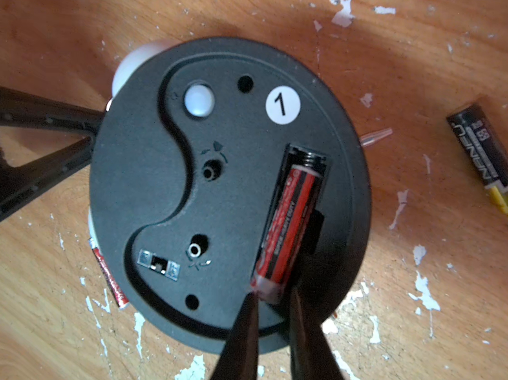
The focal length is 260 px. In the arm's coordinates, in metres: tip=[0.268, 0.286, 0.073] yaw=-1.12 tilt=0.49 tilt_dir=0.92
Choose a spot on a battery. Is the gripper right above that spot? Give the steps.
Battery: pixel (290, 219)
Spot straight below the gripper: (280, 301)
Offset right in the picture ≈ 0.003 m
Offset up in the picture ≈ 0.030 m
Picture right, in the arm's axes = (cos(yaw), sin(yaw)) = (cos(-1.12), sin(-1.12)) = (0.436, -0.900)
Picture up, in the arm's axes = (-sin(yaw), cos(yaw)) = (0.900, 0.436)
Move = offset right × picture right + offset up × picture up = 0.003 × (0.436, -0.900) + 0.030 × (0.900, 0.436) = (0.028, 0.010) m
New position = tip + move = (0.268, 0.286) + (0.028, 0.010) = (0.296, 0.296) m
Length of the move = √(0.028² + 0.010²) = 0.030 m
Lined up (within 0.02 m)? 0.030 ≥ 0.02, so no
